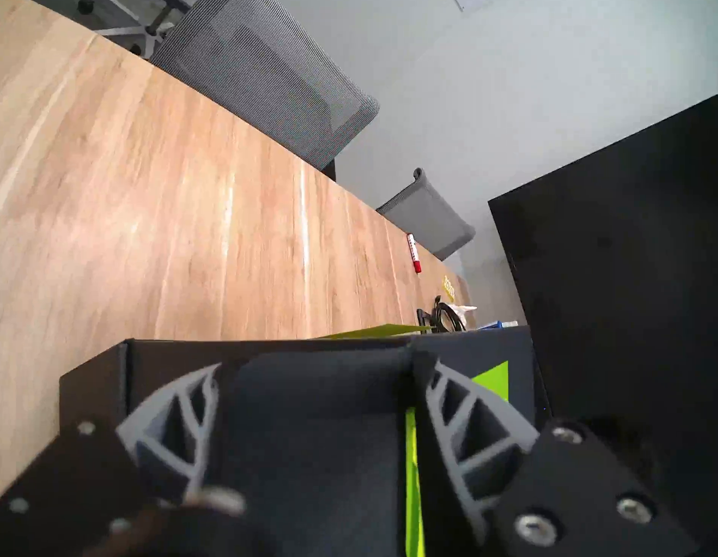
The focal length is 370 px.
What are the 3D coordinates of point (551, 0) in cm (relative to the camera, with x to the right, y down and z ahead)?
(105.9, -148.4, 173.9)

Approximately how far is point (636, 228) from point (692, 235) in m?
0.174

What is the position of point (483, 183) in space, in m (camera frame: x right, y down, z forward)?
(0.575, -0.433, 1.677)

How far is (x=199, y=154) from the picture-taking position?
55.0 cm

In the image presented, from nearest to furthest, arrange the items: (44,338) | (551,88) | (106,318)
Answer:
(44,338), (106,318), (551,88)

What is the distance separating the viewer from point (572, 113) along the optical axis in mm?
1509

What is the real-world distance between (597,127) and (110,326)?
1.767m

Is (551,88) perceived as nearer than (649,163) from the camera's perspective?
No

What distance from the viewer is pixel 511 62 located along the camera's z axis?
178.8 centimetres

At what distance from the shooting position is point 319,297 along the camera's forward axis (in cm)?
68.7

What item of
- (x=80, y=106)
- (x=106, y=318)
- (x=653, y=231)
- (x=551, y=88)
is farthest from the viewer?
(x=551, y=88)

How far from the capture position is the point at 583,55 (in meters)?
1.545

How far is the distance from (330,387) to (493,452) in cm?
5.1

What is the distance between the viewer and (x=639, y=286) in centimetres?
106.1

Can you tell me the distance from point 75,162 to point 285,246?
1.158 feet

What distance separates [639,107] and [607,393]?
44.56 inches

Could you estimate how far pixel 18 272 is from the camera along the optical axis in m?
0.295

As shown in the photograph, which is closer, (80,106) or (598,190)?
(80,106)

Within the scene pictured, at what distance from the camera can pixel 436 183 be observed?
1.837 meters

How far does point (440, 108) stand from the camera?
6.508 feet

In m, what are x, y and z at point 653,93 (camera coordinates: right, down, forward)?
(1.205, -0.733, 1.304)

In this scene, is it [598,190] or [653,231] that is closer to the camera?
[653,231]

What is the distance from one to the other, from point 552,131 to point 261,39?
4.530ft
